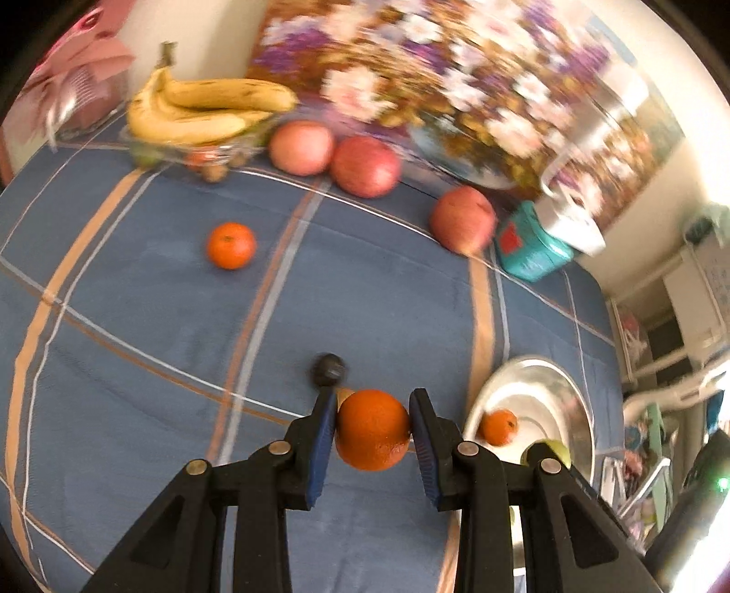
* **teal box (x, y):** (529, 249)
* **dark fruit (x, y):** (328, 369)
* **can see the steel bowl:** Y
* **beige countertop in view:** N
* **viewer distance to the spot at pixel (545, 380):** 27cm
